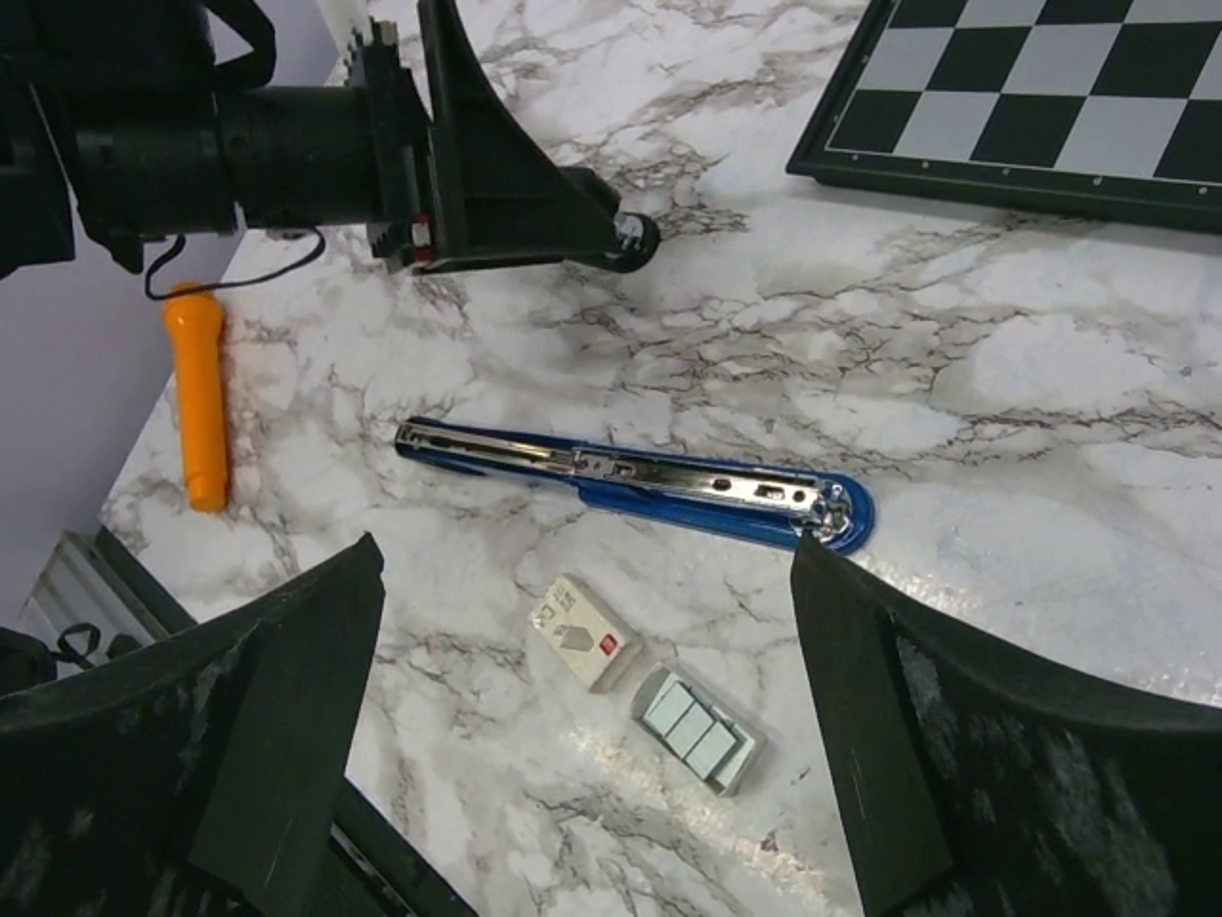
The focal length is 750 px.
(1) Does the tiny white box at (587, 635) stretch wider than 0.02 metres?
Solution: Yes
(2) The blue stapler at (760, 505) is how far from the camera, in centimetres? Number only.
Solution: 33
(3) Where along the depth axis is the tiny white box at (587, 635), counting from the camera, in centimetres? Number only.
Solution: 36
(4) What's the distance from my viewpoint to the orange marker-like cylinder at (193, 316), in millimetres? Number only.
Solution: 656
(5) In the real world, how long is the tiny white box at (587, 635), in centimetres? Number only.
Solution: 6
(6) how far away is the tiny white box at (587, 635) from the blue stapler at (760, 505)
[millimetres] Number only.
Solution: 106
